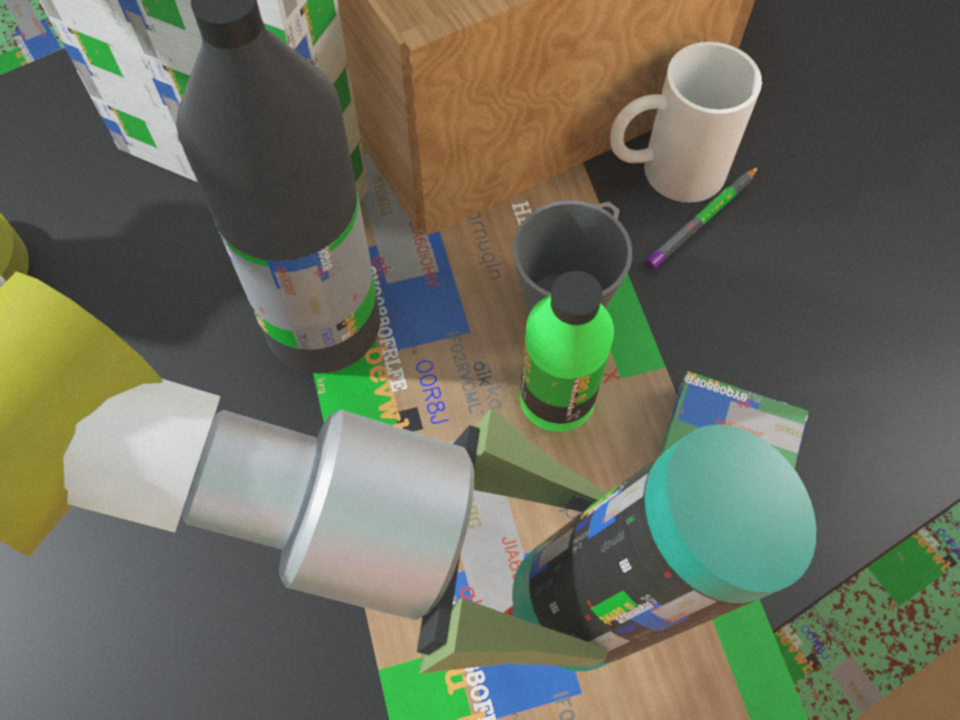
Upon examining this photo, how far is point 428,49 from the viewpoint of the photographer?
57.5 cm

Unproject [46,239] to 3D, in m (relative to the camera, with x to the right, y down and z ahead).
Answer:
(-0.344, -0.096, 0.746)

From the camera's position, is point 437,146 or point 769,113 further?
point 769,113

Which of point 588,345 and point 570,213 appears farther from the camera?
point 570,213

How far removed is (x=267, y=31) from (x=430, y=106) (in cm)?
17.7

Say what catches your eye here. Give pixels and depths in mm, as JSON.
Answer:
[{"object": "pencil", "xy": [699, 220], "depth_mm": 744}, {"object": "cup", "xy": [570, 248], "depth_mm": 705}]

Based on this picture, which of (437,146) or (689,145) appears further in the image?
(689,145)

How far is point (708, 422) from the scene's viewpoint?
2.118ft

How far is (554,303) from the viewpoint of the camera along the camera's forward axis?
54.9 cm

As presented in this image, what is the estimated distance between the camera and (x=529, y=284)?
25.14 inches

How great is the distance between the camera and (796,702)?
0.593 m

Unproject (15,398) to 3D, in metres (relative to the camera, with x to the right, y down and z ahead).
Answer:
(-0.166, 0.014, 0.335)

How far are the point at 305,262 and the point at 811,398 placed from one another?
1.242ft

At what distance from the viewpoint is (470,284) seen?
728 mm

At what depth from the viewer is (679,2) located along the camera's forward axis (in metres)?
0.670

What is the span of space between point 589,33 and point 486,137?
0.332 ft

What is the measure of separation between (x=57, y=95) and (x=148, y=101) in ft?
0.566

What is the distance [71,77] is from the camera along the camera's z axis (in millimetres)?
820
